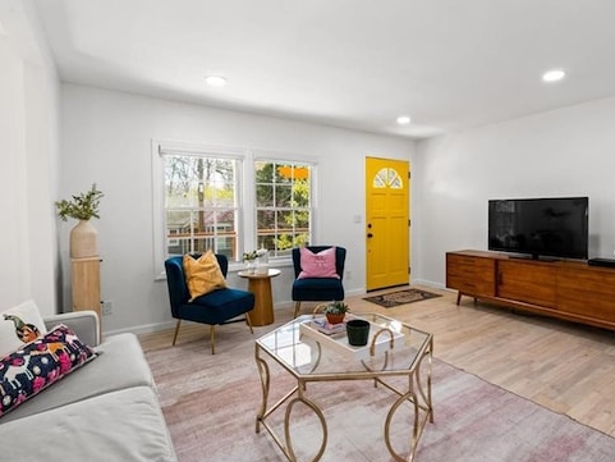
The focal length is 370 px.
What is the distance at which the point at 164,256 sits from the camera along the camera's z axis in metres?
4.00

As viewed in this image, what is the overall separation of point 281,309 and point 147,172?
2177 millimetres

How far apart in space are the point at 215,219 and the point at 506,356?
128 inches

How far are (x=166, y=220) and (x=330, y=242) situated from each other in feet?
6.85

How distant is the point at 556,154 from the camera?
3.99m

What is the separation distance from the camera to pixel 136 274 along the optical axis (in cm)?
385

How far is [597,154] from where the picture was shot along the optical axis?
3640 mm

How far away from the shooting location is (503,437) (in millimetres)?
1950

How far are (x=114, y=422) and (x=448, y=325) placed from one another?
326cm

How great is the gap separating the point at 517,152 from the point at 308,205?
274 centimetres

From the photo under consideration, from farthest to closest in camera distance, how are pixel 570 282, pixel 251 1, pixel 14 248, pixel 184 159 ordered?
pixel 184 159 > pixel 570 282 > pixel 14 248 > pixel 251 1

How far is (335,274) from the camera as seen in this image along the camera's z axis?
4.28m

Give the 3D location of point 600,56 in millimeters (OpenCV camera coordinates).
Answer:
(2241, -1332, 2581)

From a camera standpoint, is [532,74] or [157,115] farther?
[157,115]

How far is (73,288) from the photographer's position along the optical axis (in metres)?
3.01

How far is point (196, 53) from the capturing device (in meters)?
2.75

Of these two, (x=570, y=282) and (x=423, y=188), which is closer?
(x=570, y=282)

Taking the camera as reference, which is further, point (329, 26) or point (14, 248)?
point (14, 248)

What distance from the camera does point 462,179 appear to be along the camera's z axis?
5.09 m

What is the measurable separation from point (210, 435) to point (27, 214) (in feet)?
6.53

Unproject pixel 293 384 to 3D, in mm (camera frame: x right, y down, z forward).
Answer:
(-89, 1074, 2634)

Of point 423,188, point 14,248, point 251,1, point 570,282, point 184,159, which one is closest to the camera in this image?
point 251,1

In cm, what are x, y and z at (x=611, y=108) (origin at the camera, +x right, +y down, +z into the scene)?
(315, -127, 350)
